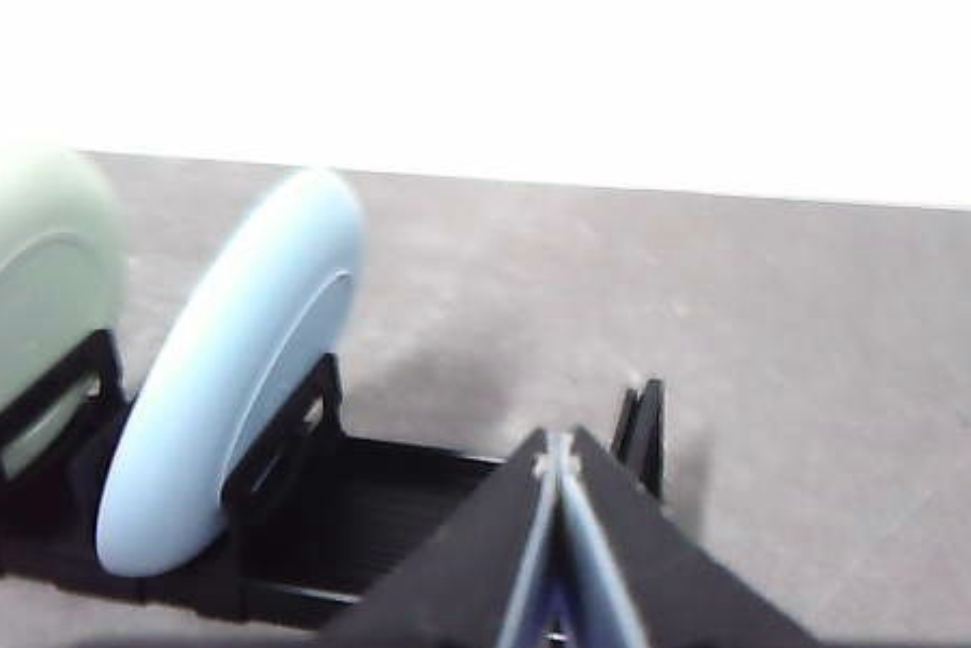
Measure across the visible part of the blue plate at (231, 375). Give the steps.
Real size ≈ 18.5 cm
Opposite edges: (107, 571), (347, 185)
Size in pixels = √((347 − 107)² + (571 − 185)²) = 455 px
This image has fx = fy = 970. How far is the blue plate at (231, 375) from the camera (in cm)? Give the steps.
Depth = focal length × real size / size in pixels = 970 × 18.5 / 455 = 39.4 cm
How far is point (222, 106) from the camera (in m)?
0.902
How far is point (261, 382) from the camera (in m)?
0.386
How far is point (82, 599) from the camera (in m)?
0.454
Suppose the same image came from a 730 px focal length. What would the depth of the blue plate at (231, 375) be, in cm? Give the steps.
Depth = focal length × real size / size in pixels = 730 × 18.5 / 455 = 29.7 cm
